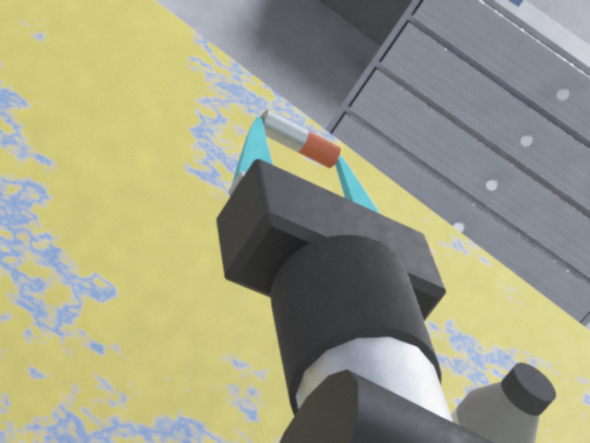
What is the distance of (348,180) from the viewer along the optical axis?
0.717 m

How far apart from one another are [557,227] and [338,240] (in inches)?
90.72

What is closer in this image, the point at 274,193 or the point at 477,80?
the point at 274,193

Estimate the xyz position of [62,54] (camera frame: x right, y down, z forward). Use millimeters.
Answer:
(-179, -128, 972)

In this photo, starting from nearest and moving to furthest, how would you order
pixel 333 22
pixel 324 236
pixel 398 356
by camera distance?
pixel 398 356 → pixel 324 236 → pixel 333 22

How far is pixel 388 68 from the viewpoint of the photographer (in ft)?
9.136

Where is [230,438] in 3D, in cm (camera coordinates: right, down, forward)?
(-3.7, 12.5, 72.8)

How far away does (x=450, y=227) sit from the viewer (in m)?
1.110

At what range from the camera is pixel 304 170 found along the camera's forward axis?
3.422ft

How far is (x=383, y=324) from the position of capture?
533 mm

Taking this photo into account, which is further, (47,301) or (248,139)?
(47,301)

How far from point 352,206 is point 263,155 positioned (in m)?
0.066

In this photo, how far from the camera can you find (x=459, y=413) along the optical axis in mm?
747

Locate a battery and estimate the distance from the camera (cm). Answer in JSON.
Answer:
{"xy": [300, 139], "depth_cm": 72.5}

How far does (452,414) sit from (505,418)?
1.51 inches

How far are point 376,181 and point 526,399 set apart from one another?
40.6cm

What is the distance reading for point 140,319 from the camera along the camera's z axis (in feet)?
2.522

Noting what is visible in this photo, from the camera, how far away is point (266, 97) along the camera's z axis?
111.3cm
